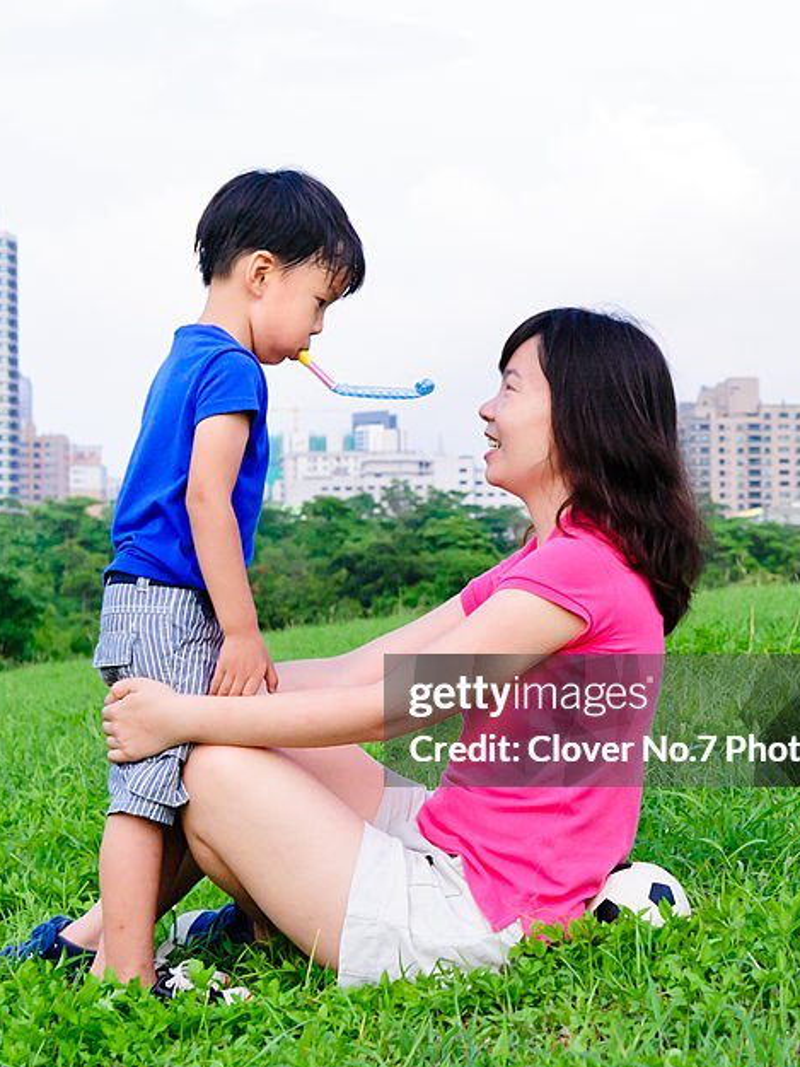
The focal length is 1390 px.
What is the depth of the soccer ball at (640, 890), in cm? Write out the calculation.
Edge pixels: (591, 902), (692, 910)
Actual size ~ 16.0 cm
Size in pixels = sqrt((692 - 591)**2 + (910 - 902)**2) = 101 px
Depth = focal length * actual size / size in pixels = 1390 * 16.0 / 101 = 220.2 cm
